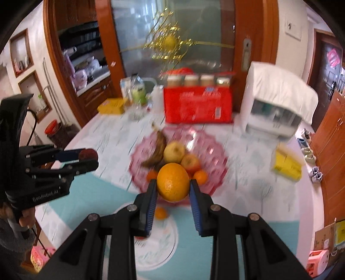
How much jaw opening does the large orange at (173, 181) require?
29 millimetres

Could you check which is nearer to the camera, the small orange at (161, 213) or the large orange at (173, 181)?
The large orange

